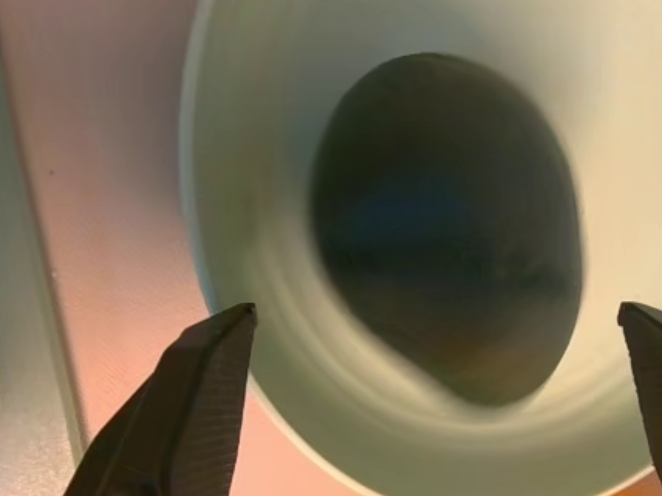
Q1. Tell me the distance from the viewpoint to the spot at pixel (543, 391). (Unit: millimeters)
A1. It's roughly 165 mm from the lens.

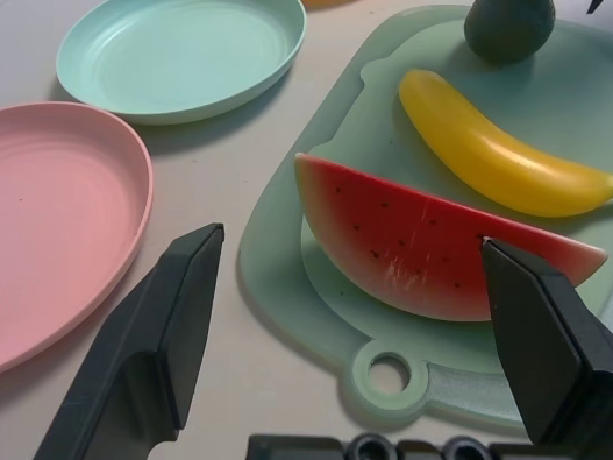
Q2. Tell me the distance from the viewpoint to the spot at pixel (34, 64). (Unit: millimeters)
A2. It's roughly 381 mm from the lens.

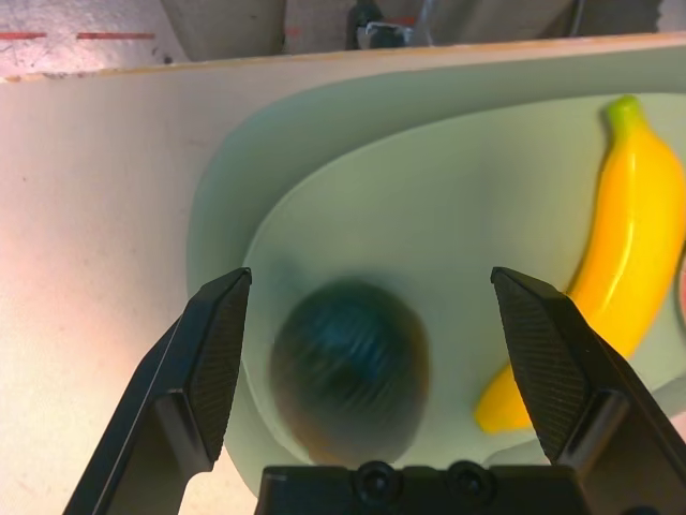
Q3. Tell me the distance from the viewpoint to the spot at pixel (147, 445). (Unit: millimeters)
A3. It's roughly 74 mm from the lens.

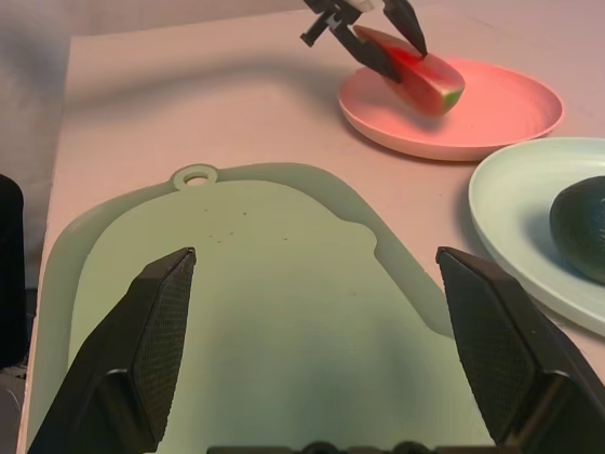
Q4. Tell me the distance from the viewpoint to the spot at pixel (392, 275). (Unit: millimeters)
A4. It's roughly 238 mm from the lens.

